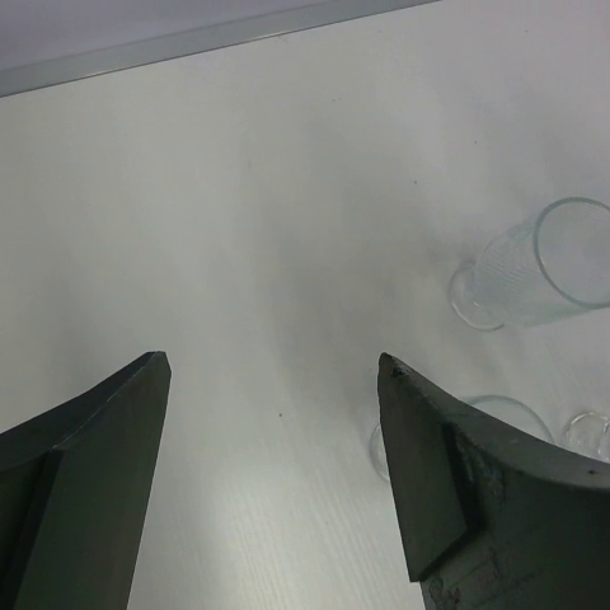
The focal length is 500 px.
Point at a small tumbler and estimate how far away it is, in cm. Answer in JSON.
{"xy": [566, 263], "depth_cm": 33.4}
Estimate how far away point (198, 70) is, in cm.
40.3
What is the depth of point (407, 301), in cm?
38.2
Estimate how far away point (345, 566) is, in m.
0.33
